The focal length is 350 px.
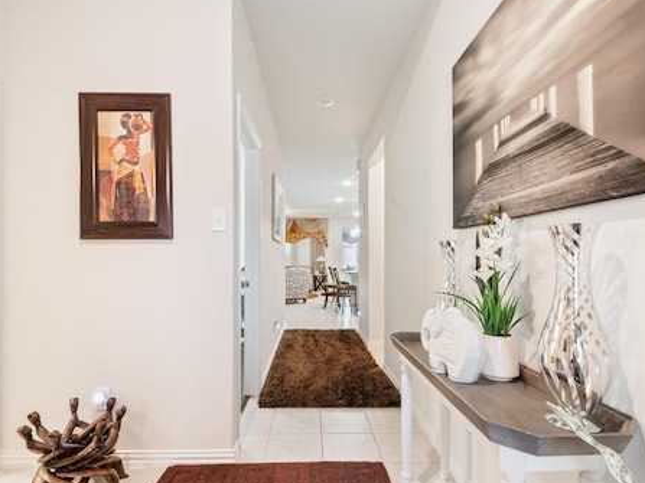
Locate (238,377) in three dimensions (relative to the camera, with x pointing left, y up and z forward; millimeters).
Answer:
(504, -814, 2099)

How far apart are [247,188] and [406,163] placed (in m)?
1.29

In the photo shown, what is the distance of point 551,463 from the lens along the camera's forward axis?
805 mm

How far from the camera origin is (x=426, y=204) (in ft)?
7.26

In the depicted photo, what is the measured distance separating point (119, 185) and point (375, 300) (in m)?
3.23

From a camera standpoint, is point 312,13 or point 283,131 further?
point 283,131

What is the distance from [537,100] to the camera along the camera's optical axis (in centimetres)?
115

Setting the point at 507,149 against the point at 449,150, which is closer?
the point at 507,149

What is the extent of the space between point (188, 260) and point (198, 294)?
0.20 m

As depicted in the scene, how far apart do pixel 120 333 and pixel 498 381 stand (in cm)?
182

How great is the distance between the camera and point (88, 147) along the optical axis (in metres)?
1.88

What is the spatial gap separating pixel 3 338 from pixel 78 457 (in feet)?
2.72

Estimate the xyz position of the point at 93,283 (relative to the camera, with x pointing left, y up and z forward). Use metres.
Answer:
(1.24, -0.23, 1.88)

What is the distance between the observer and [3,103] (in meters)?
1.87

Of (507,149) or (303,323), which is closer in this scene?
(507,149)

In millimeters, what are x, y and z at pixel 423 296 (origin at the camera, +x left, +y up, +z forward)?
(-642, -350, 2261)

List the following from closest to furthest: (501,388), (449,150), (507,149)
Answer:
1. (501,388)
2. (507,149)
3. (449,150)

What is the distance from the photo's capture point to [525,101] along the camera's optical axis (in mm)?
1206

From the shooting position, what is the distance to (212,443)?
6.21 ft

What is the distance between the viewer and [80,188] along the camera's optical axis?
188 centimetres

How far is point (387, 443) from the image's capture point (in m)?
2.12

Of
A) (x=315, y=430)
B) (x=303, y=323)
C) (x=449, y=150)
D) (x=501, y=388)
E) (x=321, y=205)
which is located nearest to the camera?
(x=501, y=388)

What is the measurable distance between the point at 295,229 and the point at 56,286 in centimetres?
947
